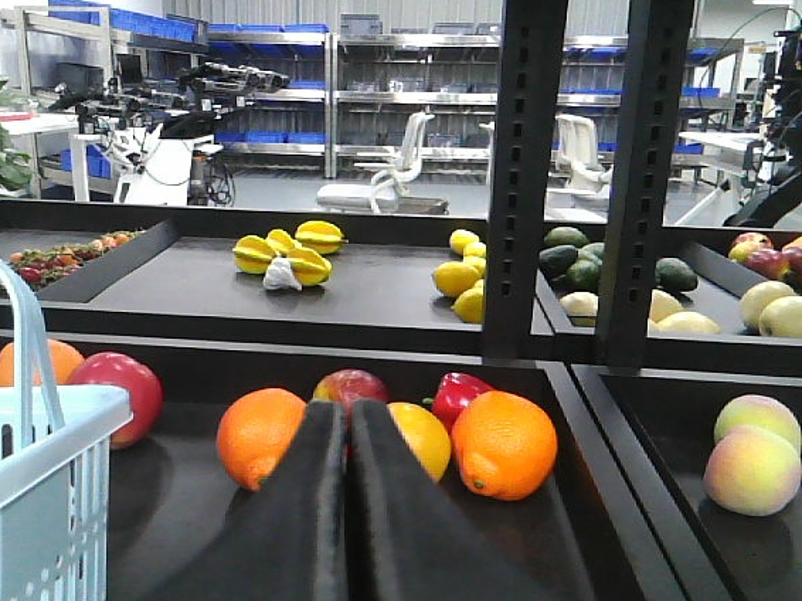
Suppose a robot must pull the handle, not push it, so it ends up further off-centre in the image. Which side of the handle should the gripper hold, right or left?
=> Left.
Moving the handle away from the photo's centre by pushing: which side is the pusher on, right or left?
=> Right.
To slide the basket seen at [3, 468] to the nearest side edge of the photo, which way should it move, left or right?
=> Left.
